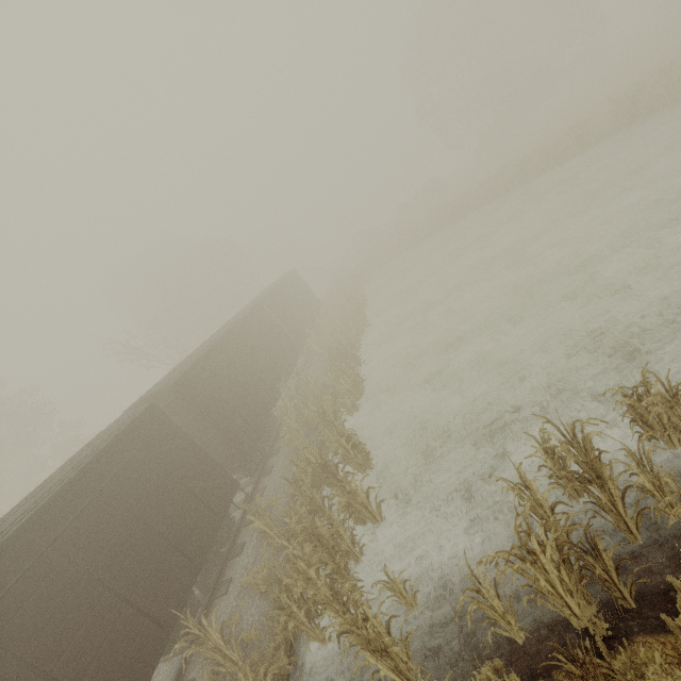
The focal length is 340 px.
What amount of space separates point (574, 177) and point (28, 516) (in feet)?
86.3

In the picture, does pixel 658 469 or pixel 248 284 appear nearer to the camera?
pixel 658 469

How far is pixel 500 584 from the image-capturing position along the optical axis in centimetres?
569

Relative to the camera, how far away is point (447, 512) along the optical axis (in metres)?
7.59

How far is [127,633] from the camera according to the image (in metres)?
6.45

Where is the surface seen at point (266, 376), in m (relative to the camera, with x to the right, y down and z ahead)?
(-3.33, 1.60, 15.32)

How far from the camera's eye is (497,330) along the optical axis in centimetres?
1252

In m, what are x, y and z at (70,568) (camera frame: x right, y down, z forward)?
(-4.99, 4.23, 6.30)

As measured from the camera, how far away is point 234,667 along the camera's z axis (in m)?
6.88

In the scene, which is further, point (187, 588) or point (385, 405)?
point (385, 405)

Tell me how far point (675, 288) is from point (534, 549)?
8348 millimetres

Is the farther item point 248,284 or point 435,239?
point 248,284

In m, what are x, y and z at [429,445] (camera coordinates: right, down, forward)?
(2.57, 3.04, 9.87)

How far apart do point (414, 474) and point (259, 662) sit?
17.1ft

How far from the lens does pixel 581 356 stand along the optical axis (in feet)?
29.0

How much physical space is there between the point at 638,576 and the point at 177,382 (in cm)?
1127

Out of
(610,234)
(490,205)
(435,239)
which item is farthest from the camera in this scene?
(435,239)

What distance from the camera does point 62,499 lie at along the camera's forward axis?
22.2 ft

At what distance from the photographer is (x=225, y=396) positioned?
40.5 feet

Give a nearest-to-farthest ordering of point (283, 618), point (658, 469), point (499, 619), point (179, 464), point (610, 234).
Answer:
point (658, 469)
point (499, 619)
point (283, 618)
point (179, 464)
point (610, 234)

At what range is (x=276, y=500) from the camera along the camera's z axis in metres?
11.0

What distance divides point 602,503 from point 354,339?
14730 millimetres
